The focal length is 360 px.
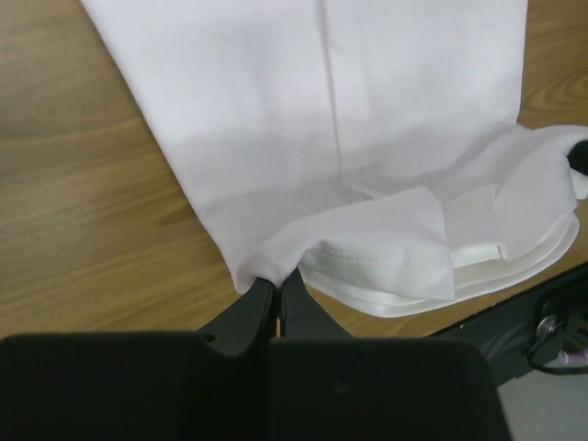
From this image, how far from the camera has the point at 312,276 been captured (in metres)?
0.15

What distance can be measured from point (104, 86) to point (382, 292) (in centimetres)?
15.2

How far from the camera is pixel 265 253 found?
12.6 cm

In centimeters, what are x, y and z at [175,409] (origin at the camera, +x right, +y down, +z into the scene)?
(-1.1, 1.7, 3.3)

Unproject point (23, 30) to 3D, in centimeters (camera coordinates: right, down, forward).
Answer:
(-10.8, -7.7, 14.2)

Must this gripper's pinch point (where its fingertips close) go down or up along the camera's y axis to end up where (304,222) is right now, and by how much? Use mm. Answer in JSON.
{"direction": "up", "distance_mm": 20}

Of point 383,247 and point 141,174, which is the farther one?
point 141,174

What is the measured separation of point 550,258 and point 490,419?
0.19 m

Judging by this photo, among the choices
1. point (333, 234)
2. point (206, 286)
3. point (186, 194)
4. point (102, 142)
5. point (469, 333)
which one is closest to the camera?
point (333, 234)

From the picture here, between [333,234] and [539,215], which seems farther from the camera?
[539,215]

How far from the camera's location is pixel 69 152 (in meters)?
0.16

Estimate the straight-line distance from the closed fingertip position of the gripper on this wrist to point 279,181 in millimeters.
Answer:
71

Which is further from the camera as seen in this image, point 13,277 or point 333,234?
point 13,277

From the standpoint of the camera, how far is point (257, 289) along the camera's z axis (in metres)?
0.11

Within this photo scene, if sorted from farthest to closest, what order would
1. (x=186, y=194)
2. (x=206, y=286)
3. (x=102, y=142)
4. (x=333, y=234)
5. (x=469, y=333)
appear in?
(x=469, y=333) > (x=206, y=286) > (x=186, y=194) > (x=102, y=142) > (x=333, y=234)

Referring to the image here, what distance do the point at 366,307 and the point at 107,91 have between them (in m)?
0.15

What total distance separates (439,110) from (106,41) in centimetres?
18.8

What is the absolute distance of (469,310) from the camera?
0.33m

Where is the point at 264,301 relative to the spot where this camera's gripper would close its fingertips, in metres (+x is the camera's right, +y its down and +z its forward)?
(-0.003, 0.003, -0.049)

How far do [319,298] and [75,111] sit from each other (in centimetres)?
18.2

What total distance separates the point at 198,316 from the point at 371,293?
0.401 feet

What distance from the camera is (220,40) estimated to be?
16.8cm

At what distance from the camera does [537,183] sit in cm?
18.3

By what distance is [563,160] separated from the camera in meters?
0.18

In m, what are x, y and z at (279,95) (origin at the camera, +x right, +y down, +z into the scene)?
(-0.009, -0.068, 0.189)

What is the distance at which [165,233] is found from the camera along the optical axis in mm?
196

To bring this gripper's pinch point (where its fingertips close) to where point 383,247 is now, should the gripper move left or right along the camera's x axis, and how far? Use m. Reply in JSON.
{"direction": "right", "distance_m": 0.040}
